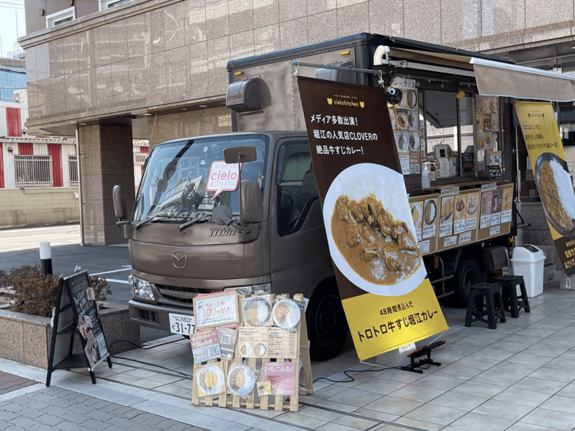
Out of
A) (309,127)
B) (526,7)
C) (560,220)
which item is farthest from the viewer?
(526,7)

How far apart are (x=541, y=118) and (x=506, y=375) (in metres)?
4.27

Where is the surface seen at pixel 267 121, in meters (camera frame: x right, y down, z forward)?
(-0.22, -1.01, 6.89)

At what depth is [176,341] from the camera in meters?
7.26

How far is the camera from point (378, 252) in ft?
18.0

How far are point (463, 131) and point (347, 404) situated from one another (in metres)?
4.20

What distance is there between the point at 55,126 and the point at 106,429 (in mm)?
16588

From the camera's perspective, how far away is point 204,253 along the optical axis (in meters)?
5.64

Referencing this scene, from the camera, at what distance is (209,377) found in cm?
509

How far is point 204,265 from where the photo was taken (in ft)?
18.5

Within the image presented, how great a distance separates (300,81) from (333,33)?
25.7 feet

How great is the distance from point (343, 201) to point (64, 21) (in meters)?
17.0

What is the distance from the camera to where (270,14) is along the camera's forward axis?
13.5 m

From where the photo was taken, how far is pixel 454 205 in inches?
290

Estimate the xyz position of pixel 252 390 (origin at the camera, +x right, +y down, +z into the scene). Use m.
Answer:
(-0.27, 1.36, 4.98)

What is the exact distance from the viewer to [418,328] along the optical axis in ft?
18.8

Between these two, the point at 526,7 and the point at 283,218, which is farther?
the point at 526,7

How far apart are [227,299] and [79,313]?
150 cm

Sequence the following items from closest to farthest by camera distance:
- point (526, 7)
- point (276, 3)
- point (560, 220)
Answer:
point (560, 220) → point (526, 7) → point (276, 3)

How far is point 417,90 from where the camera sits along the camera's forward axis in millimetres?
7086

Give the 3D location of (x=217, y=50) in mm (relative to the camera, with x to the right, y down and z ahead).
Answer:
(-1590, -3730, 14547)

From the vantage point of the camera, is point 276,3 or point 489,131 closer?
point 489,131
